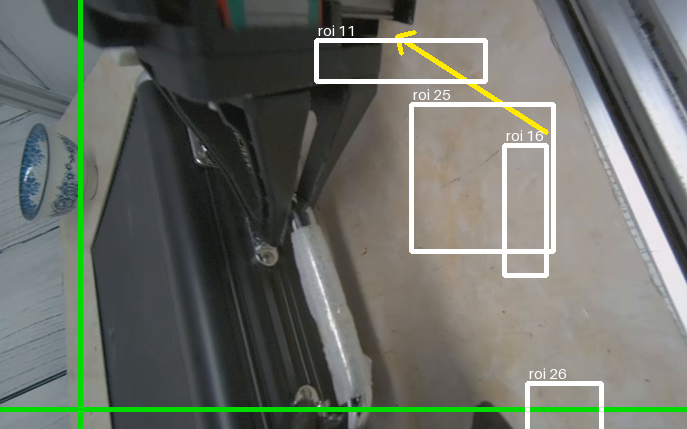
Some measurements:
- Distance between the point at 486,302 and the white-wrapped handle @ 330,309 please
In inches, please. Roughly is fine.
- 3 inches
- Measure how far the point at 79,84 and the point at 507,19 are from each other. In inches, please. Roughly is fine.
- 27 inches
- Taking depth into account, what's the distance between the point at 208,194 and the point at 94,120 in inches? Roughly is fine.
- 17 inches
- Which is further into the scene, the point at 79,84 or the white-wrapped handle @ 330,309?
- the point at 79,84
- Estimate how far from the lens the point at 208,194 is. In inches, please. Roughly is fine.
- 7 inches
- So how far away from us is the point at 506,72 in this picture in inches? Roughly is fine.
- 6 inches
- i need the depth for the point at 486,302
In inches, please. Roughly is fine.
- 6 inches
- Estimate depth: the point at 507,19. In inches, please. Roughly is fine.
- 7 inches
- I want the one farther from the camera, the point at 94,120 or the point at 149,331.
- the point at 94,120
